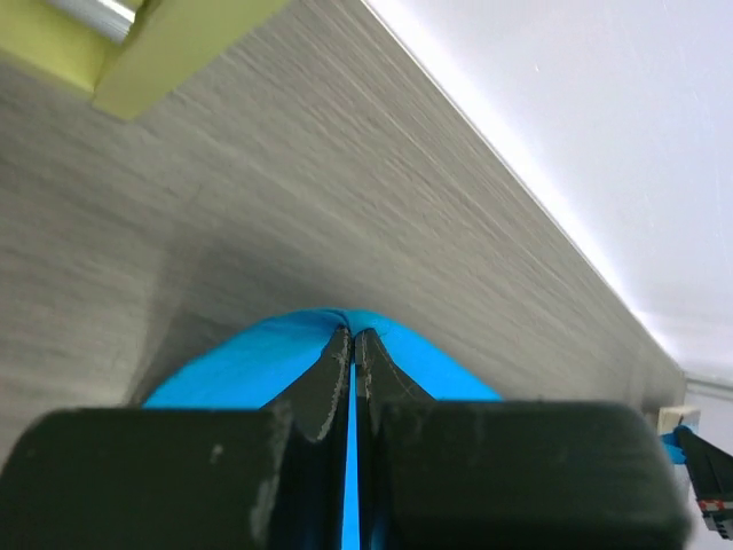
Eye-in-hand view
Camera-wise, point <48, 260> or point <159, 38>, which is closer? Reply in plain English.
In this photo, of point <48, 260> and point <159, 38>, the one closer to the camera is point <159, 38>.
